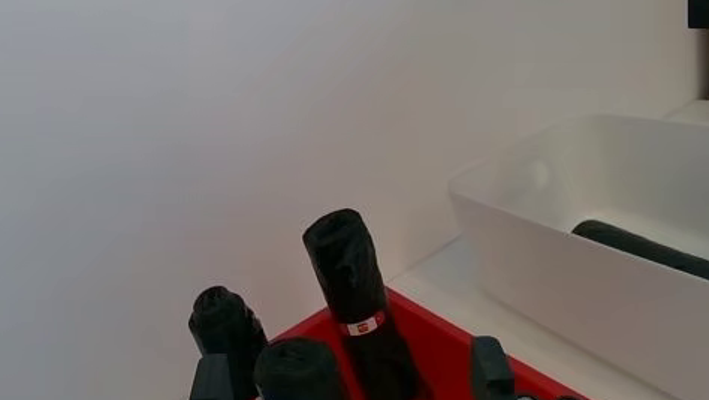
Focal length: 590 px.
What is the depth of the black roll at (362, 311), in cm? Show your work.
Real span ≈ 3.7 cm
Opposite edges: (338, 321), (387, 302)
Apparent span = √((387 − 338)² + (321 − 302)²) = 53 px
Depth = focal length × real span / apparent span = 590 × 3.7 / 53 = 41.2 cm
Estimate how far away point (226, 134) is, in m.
0.517
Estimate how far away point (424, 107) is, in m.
0.614
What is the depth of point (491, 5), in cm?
63.3
